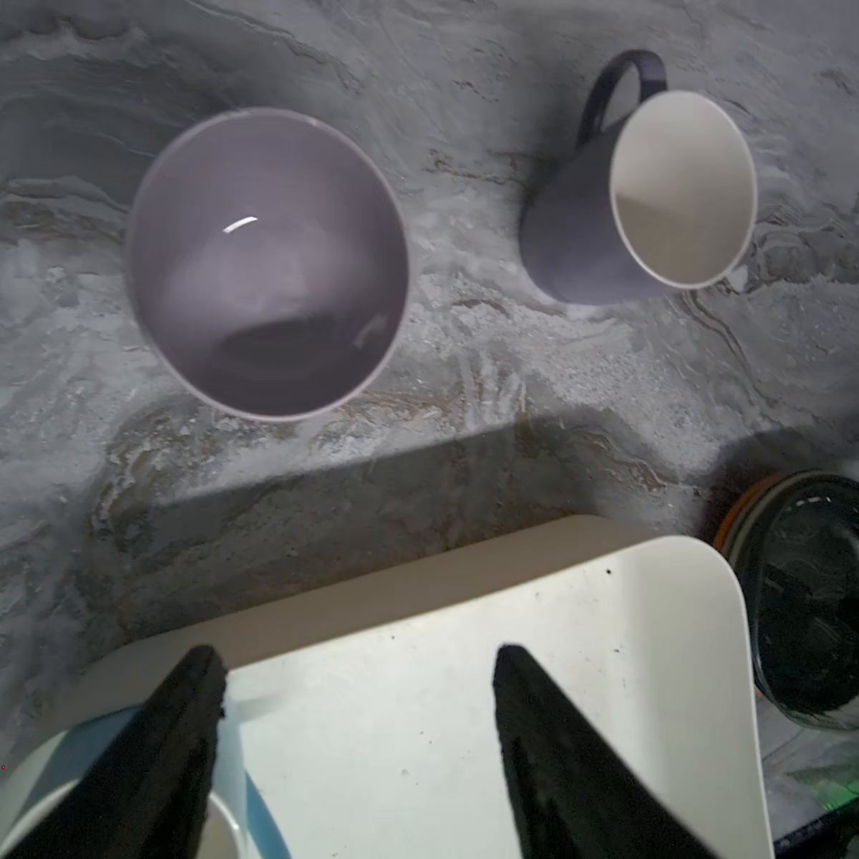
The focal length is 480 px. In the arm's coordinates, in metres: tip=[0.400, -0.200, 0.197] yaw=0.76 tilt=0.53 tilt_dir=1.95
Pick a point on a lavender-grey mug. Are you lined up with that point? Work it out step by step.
Lavender-grey mug: at (589, 234)
Spot straight below the gripper: (286, 504)
Gap right in the picture ≈ 0.144 m
Gap up in the picture ≈ 0.132 m
Picture right, in the arm's axes = (cos(yaw), sin(yaw)) = (cos(0.76), sin(0.76)) = (0.725, 0.689)
Picture up, in the arm's axes = (-sin(yaw), cos(yaw)) = (-0.689, 0.725)
Move = gap right × picture right + gap up × picture up = 0.144 × (0.725, 0.689) + 0.132 × (-0.689, 0.725) = (0.013, 0.195) m
Target = tip + move = (0.400, -0.200) + (0.013, 0.195) = (0.413, -0.005) m
Distance to move = √(0.013² + 0.195²) = 0.195 m
Lined up (within 0.02 m)? 0.195 ≥ 0.02, so no
